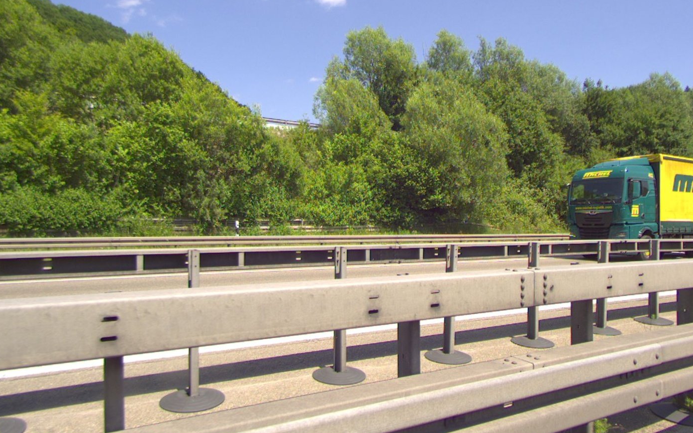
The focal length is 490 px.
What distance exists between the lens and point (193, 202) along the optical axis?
21854 millimetres

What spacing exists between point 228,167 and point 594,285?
22.5m

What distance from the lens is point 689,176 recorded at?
20.5 metres

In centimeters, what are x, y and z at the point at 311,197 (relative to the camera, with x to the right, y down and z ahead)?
(-181, -97, 2552)

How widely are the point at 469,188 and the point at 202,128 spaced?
15349 millimetres

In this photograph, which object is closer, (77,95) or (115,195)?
(115,195)

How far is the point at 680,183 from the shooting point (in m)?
19.9

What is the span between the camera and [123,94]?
22373mm

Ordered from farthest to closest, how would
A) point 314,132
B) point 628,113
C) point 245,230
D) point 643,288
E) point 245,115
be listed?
point 628,113
point 314,132
point 245,115
point 245,230
point 643,288

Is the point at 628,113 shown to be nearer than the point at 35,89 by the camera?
No

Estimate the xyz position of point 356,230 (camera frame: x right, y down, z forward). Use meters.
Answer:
(0.54, 0.69, 26.04)

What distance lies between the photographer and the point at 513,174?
3776cm

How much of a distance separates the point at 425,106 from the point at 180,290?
2167cm

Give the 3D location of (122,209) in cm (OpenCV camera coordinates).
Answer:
(-936, -28, 2056)

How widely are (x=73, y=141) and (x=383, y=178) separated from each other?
49.5 feet

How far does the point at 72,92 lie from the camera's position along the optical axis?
2381 centimetres

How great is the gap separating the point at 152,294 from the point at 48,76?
1803 cm

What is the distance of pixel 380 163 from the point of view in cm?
2797

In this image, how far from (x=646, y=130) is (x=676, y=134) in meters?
2.22

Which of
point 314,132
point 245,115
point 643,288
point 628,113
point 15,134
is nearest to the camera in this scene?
point 643,288

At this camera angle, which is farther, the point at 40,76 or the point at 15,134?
the point at 40,76

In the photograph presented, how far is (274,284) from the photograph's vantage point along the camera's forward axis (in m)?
10.2

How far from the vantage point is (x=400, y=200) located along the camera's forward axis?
90.0 ft
